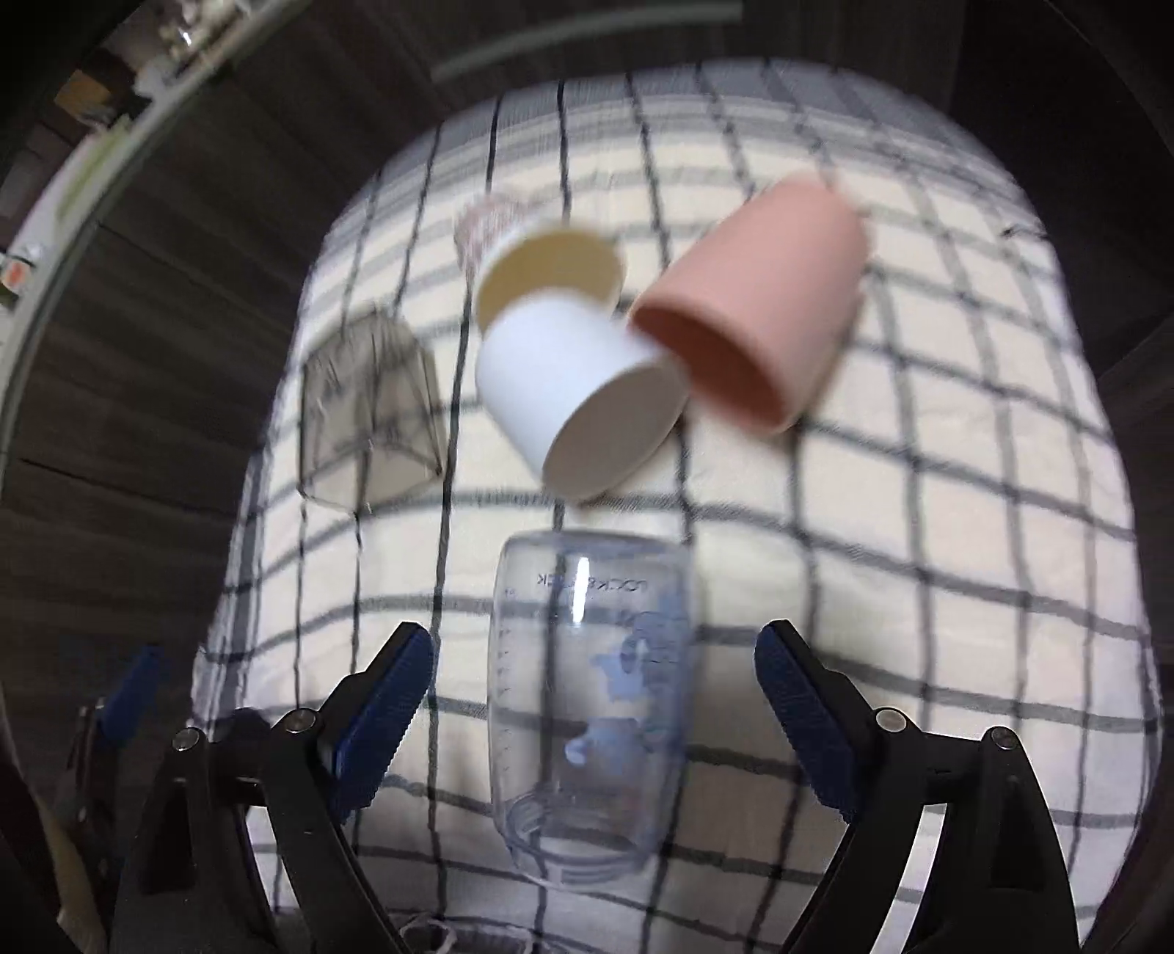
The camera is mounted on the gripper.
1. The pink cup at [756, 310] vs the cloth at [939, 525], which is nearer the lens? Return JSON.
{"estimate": "pink cup"}
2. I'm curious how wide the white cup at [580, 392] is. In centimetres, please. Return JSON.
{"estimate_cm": 5.7}
